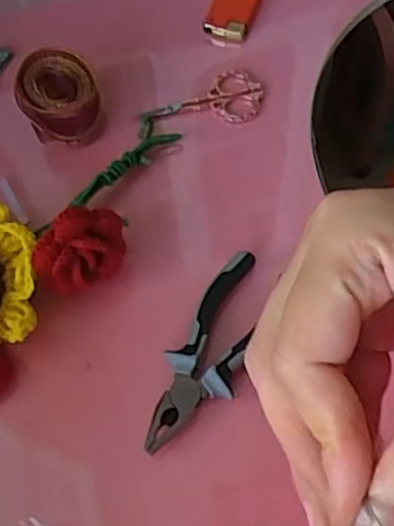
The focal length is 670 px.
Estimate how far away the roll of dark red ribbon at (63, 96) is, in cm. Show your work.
Edge pixels: (58, 48), (58, 142)
Actual span ≈ 7.6 cm
Span in the image = 142 - 48 = 94 px
Depth = focal length × actual span / span in the image = 670 × 7.6 / 94 = 54.2 cm
